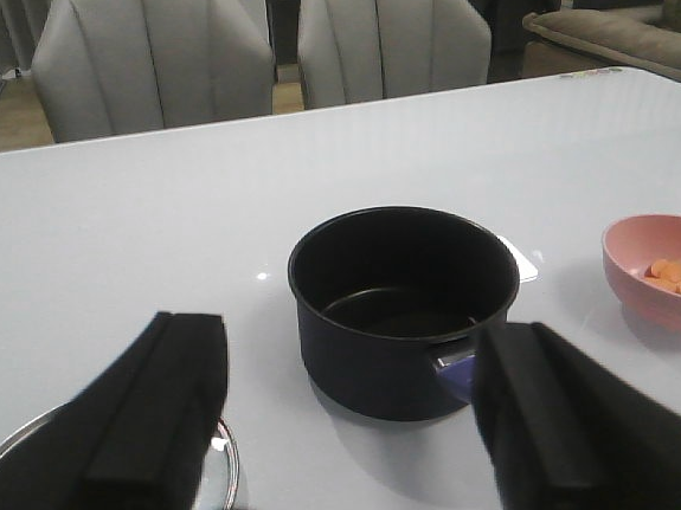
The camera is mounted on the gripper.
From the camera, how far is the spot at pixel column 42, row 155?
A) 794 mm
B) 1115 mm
A
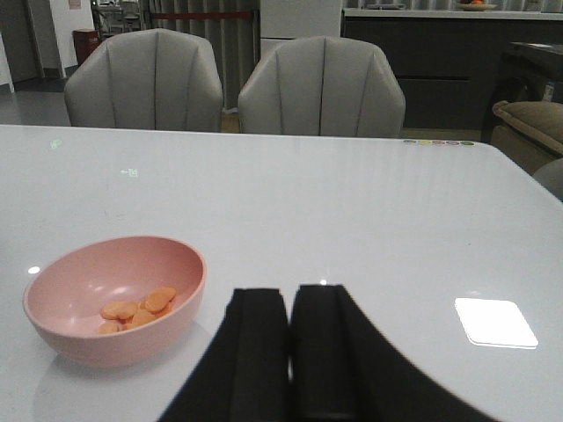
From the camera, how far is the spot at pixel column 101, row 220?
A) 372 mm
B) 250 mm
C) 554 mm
C
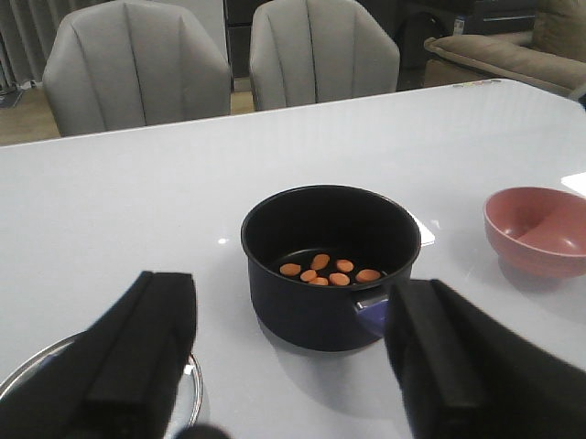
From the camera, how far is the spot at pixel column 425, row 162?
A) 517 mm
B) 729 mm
B
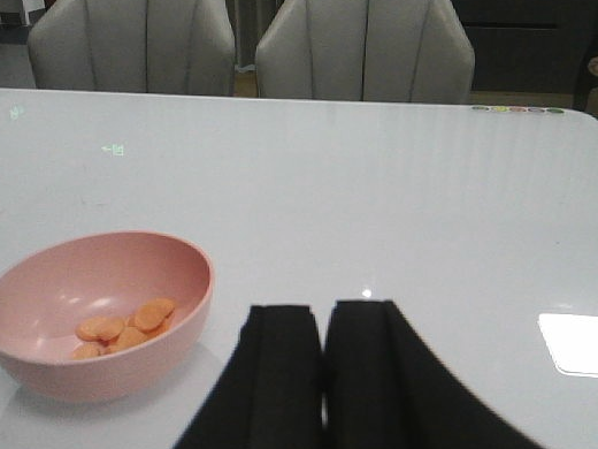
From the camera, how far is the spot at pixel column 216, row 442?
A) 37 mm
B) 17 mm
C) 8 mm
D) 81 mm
D
